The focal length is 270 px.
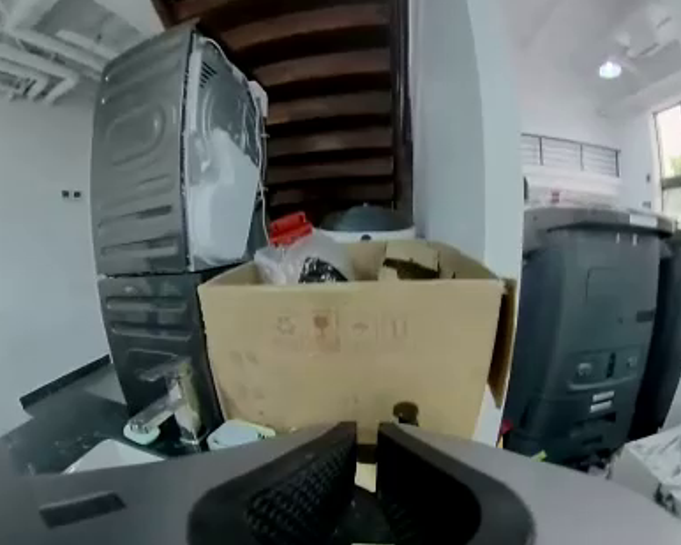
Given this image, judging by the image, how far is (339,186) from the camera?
2384mm

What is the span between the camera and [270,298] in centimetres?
42.1

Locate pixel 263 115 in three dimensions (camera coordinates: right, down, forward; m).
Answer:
(-0.365, -0.728, 1.153)

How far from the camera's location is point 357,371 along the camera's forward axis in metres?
0.423

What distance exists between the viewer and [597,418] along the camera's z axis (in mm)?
576

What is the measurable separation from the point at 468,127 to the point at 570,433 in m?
1.021

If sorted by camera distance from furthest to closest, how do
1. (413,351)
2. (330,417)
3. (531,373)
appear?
(531,373), (330,417), (413,351)

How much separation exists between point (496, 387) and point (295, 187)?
2.367 meters

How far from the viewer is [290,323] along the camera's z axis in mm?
423

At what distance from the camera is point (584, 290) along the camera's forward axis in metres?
0.578

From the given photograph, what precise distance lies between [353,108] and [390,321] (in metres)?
1.709

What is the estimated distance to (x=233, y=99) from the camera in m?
0.923

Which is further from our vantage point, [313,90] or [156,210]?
[313,90]

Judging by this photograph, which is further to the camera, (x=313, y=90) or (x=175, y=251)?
(x=313, y=90)

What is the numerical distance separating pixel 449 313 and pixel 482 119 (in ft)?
1.521

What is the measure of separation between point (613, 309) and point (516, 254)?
1.462 feet

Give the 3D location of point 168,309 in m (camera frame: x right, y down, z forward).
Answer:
(-0.558, 0.109, 0.793)

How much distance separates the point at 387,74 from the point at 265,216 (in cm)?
114.7

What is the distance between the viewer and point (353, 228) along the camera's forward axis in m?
1.318

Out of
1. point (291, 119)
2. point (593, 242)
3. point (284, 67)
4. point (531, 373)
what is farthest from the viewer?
point (291, 119)

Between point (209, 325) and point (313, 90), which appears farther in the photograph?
point (313, 90)

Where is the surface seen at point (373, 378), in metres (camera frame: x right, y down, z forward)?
(0.053, 0.178, 0.421)

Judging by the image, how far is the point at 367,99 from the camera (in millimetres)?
1616
